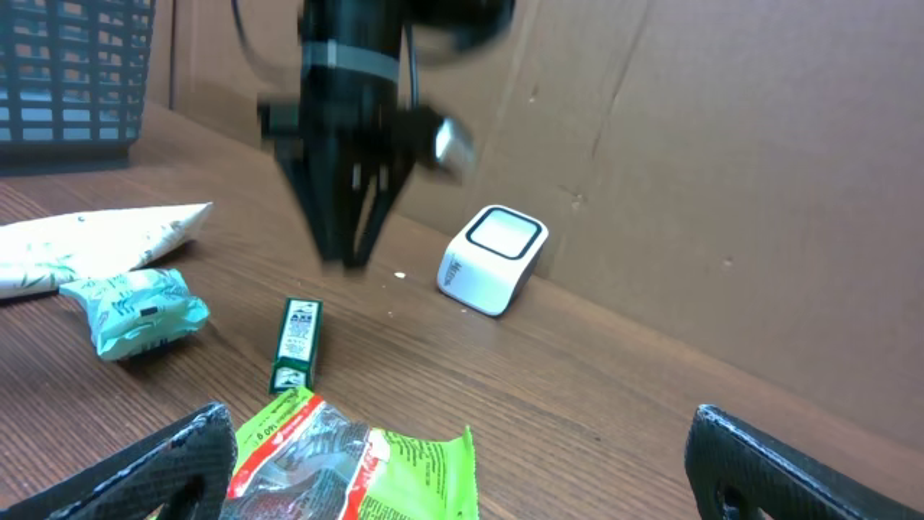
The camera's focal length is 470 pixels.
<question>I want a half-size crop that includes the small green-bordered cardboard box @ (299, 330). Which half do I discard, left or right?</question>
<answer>right</answer>
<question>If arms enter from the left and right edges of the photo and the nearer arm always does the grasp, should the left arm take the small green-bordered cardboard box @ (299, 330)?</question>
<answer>yes</answer>
